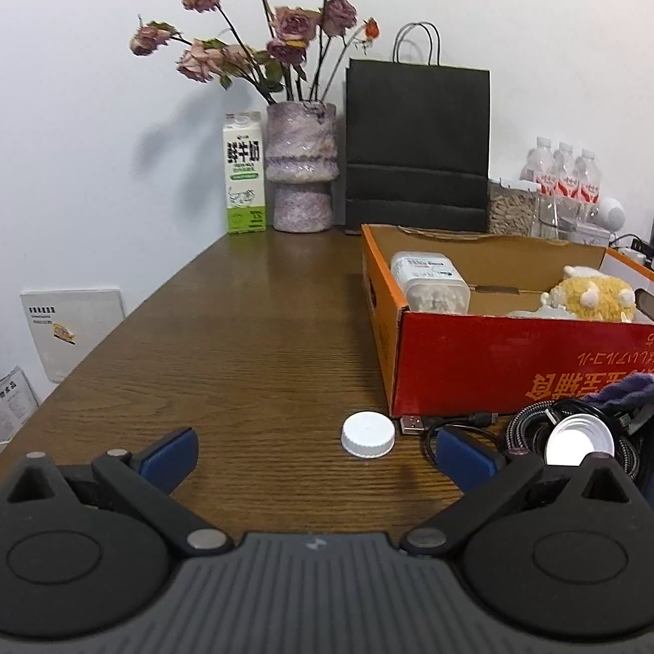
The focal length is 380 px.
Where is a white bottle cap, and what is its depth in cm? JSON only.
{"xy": [366, 434], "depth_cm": 19.8}
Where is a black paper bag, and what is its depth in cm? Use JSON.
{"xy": [417, 124], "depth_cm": 55.3}
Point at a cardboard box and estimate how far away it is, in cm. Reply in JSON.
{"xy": [481, 359], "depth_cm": 19.4}
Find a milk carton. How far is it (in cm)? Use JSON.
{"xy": [244, 128], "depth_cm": 59.2}
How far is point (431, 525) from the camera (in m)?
0.064
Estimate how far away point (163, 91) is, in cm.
64.0
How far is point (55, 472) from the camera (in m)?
0.073
